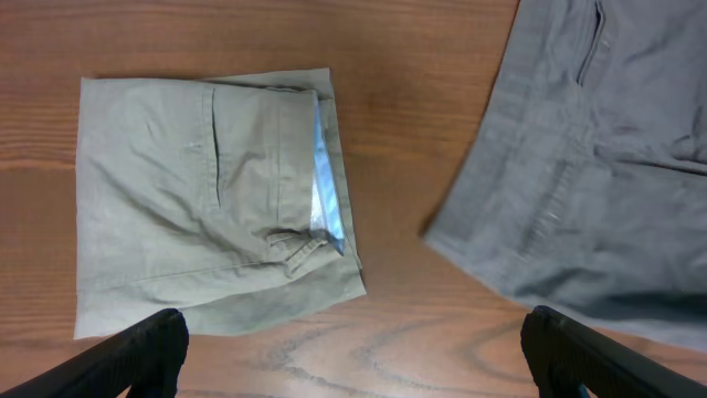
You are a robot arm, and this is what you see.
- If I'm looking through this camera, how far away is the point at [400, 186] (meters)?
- Approximately 0.416 meters.
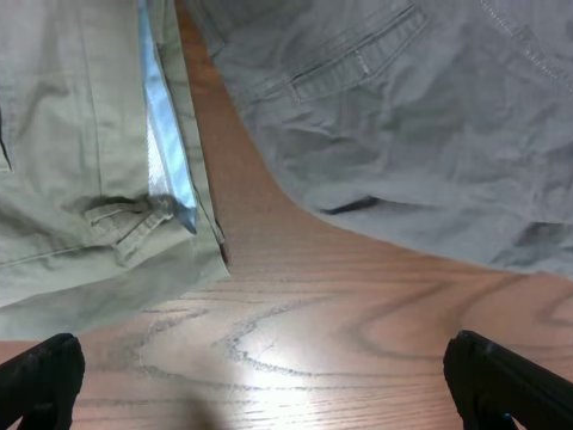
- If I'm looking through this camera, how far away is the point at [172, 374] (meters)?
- Approximately 0.329 meters.
